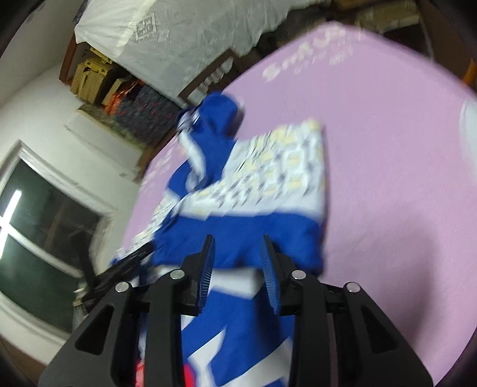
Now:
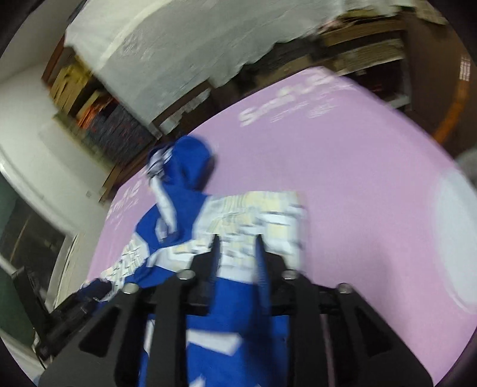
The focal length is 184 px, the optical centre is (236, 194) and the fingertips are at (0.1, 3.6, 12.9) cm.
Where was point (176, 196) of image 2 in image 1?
[204, 144]
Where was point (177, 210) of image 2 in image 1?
[206, 156]
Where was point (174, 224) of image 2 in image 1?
[203, 170]
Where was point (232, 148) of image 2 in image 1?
[258, 101]
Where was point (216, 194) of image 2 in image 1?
[243, 138]
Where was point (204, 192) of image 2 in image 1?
[233, 140]
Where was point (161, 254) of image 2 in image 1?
[184, 202]
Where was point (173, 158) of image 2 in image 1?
[201, 115]
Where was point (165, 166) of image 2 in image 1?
[195, 125]
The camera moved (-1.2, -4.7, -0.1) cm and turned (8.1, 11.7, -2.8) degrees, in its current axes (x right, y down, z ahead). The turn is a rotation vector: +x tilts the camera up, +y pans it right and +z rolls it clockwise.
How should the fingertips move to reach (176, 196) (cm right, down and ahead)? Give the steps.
Same point in image 1: (204, 144)
Lens distortion: too large to triangulate
Estimated depth ≈ 27.5 cm
Right of the camera ≈ -9.4 cm
Down from the camera ≈ 0.3 cm
From the fingertips = (right, down, depth) - fingertips = (-9.4, 0.3, 27.5) - (0.1, 3.6, 12.9) = (-9.5, -3.3, 14.6) cm
Between the fingers? no
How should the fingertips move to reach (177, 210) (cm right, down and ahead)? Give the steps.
Same point in image 1: (206, 156)
Lens distortion: small
Corrected for the turn = (206, 156) rotated by (-8.1, -11.7, 2.8) degrees = (168, 179)
Parallax in y = 179 - 210 = -31 px
Pixels from centre = 179 - 194 = -15 px
Depth = (focal length * move down - pixels from centre * move ahead) / parallax = (184 * (-4.7) - (-15) * (-0.1)) / (-31) = (-864.8 - 1.5) / (-31) = -866.3 / (-31) = 27.9 cm
Right of the camera ≈ -9.4 cm
Down from the camera ≈ 2.4 cm
From the fingertips = (right, down, depth) - fingertips = (-9.4, 2.4, 27.9) - (0.1, 3.6, 12.9) = (-9.5, -1.2, 15.0) cm
Between the fingers? no
